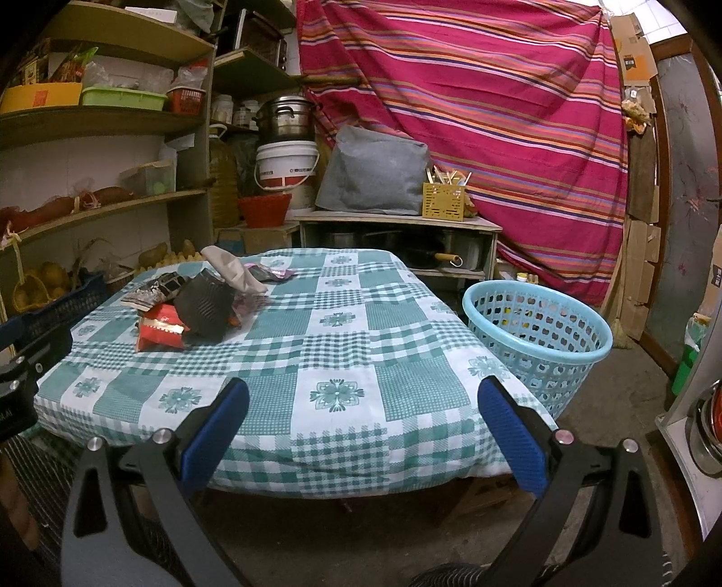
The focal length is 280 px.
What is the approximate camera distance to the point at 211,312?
319mm

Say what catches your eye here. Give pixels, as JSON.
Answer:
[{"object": "light blue basket", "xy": [539, 339]}]

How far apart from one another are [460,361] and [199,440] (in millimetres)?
265

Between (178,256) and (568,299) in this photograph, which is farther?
(178,256)

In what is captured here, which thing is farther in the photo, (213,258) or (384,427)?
(213,258)

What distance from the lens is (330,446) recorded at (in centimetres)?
20.3

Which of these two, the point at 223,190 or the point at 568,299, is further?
the point at 223,190

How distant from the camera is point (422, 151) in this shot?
0.943 m

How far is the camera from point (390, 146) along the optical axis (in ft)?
3.171

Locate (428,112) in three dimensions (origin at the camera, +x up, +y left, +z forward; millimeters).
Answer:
(865, -311, 1075)

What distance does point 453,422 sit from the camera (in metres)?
0.215

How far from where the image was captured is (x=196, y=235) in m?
0.980

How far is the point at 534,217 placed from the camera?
1157 mm

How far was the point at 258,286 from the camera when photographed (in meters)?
0.417

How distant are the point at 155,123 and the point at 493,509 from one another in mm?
1595

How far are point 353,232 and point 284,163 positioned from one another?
0.453 meters

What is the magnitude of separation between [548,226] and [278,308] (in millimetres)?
1365

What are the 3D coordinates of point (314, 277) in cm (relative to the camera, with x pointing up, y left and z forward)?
(3.9, 9.7, 56.1)
